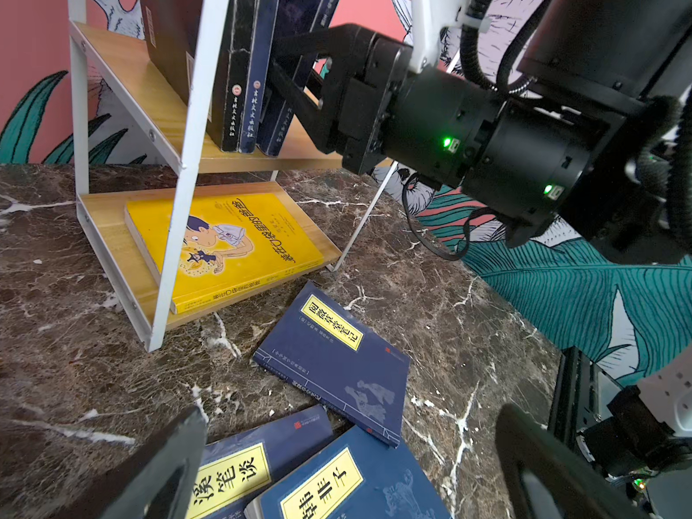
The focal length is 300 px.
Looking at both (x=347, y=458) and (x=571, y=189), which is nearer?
(x=571, y=189)

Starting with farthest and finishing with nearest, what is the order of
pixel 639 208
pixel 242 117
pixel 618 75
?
pixel 242 117
pixel 639 208
pixel 618 75

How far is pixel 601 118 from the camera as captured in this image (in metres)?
0.145

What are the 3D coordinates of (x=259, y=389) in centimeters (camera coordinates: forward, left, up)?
(32.7, 9.4, -13.1)

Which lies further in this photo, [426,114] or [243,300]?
[243,300]

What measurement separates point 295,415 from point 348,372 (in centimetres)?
8.6

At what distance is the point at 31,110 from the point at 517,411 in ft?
1.875

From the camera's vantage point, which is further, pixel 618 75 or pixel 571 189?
pixel 571 189

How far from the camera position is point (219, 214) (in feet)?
1.322

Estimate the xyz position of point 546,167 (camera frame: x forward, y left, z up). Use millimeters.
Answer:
(157, -107, 46)

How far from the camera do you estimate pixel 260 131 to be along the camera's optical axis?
0.230m

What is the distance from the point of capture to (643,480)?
0.488 metres

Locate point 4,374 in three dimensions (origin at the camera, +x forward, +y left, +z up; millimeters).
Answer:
(244, 277, -87)

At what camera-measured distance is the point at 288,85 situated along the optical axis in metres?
0.193

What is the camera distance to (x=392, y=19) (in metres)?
0.673

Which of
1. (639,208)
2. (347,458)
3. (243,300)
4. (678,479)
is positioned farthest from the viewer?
(678,479)

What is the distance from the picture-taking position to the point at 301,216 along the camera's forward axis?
0.523 metres

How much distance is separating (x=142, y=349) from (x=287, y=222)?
23.9 centimetres

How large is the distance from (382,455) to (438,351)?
0.700ft

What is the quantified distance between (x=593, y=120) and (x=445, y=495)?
36.7 centimetres

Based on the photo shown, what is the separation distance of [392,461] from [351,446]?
5.3 centimetres

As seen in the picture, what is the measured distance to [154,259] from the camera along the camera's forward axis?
1.027 feet

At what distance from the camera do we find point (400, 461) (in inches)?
13.03
